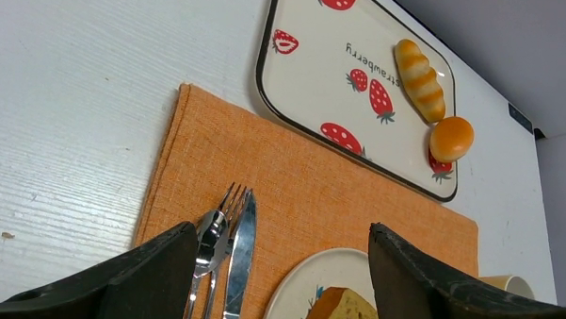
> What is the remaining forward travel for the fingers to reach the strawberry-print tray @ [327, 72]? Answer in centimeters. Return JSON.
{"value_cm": 32.1}
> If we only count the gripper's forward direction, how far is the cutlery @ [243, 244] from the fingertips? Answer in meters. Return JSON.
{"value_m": 0.089}
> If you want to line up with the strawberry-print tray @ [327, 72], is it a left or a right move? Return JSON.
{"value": "right"}
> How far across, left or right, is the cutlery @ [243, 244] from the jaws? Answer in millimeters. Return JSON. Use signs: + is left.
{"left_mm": 41}
